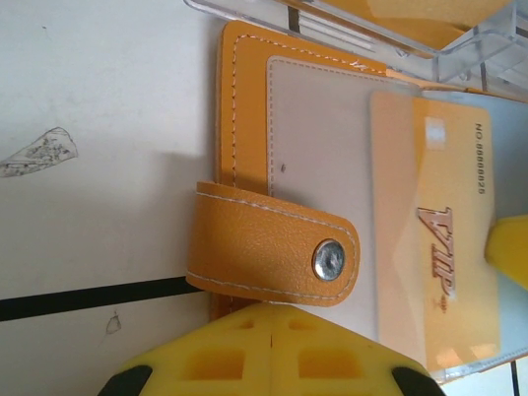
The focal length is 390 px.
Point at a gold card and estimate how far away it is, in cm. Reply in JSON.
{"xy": [437, 283], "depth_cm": 12.1}
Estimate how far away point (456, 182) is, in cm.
12.9
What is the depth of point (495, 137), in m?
0.142
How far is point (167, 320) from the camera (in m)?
0.086
